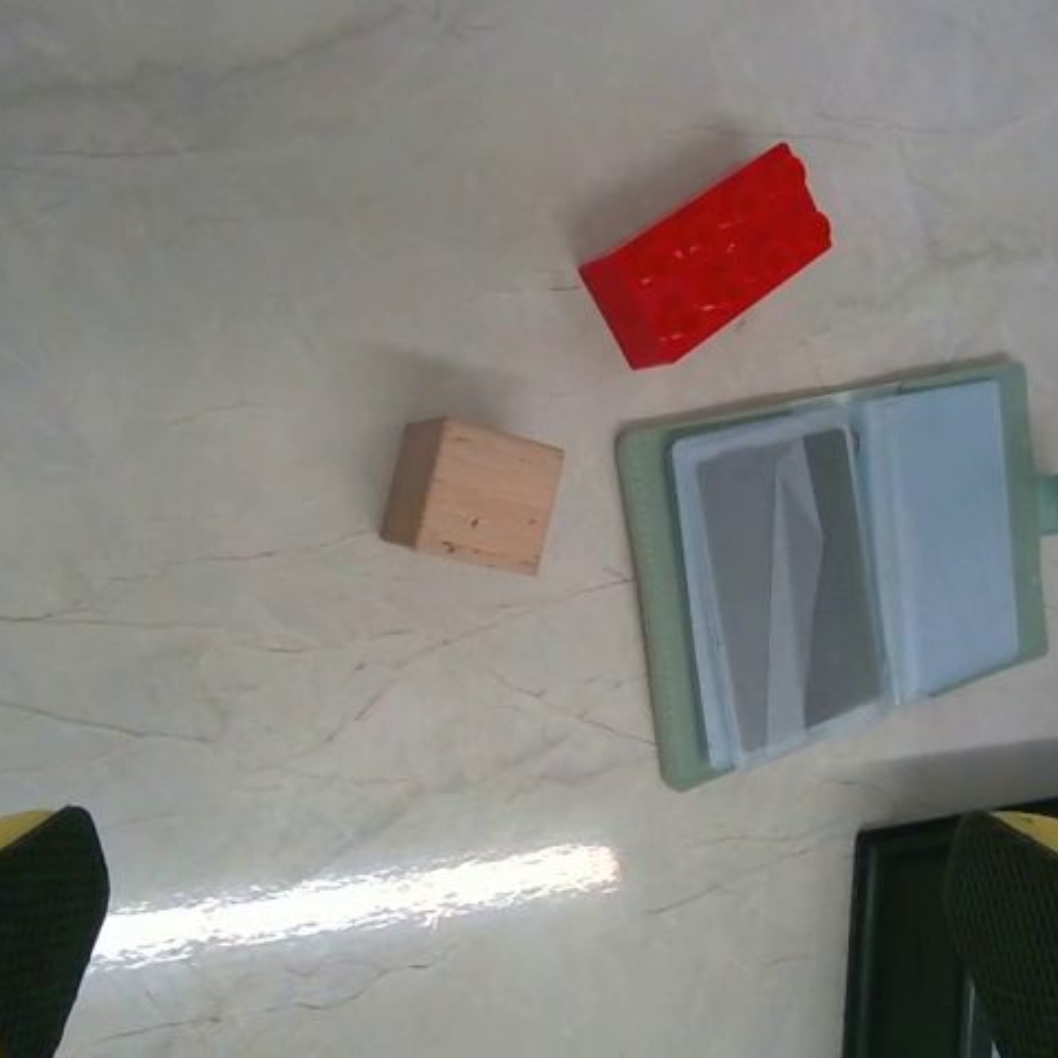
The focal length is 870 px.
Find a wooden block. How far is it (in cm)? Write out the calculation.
Position in the image: (474, 486)
Opposite edges: (396, 475), (550, 513)
Size in the image = √((550 − 396)² + (513 − 475)²) = 159 px
Real size ≈ 3.7 cm
Depth = focal length × real size ÷ size in the image = 870 × 3.7 ÷ 159 = 20.2 cm
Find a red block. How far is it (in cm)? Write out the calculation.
Position in the image: (679, 281)
Opposite edges: (611, 325), (811, 201)
Size in the image = √((811 − 611)² + (325 − 201)²) = 235 px
Real size ≈ 6.4 cm
Depth = focal length × real size ÷ size in the image = 870 × 6.4 ÷ 235 = 23.7 cm
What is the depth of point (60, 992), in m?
0.085
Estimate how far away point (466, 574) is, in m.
0.221
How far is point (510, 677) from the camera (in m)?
0.228
